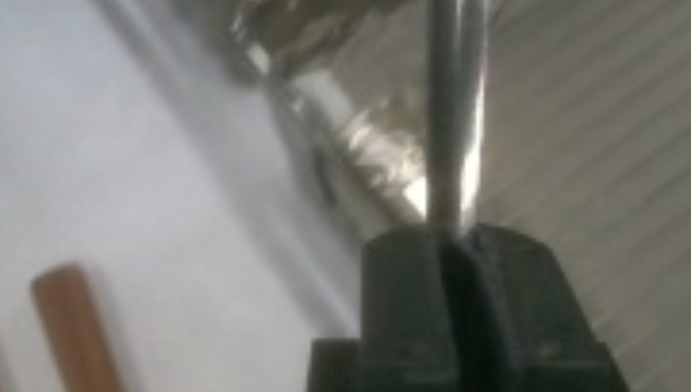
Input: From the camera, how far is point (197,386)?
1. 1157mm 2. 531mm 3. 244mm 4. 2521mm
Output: 3
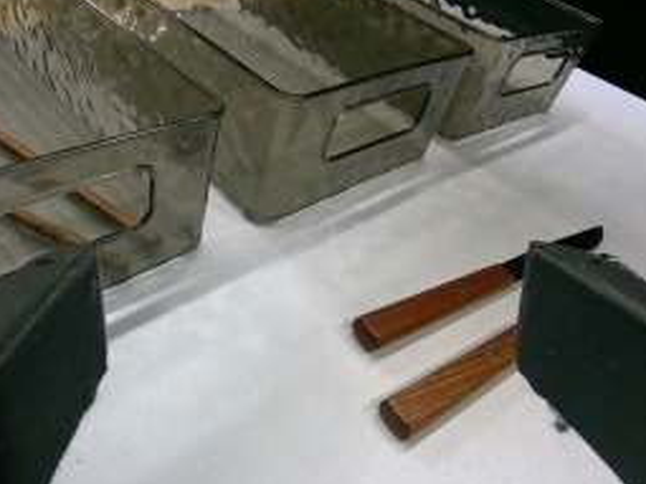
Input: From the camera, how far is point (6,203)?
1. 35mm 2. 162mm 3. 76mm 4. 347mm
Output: 2
